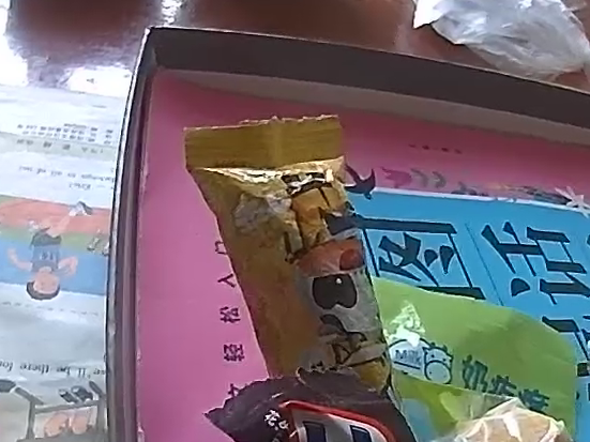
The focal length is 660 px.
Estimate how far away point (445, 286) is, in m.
0.21
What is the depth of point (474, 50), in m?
0.39
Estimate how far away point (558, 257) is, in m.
0.24
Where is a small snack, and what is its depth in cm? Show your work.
Position in the image: (268, 179)
Endpoints: (233, 270), (361, 243)
Span in the image = sqrt((361 - 233)^2 + (270 - 243)^2) = 131 px
Physical span ≈ 2.6 cm
Depth = focal length * physical span / span in the image = 660 * 2.6 / 131 = 13.1 cm
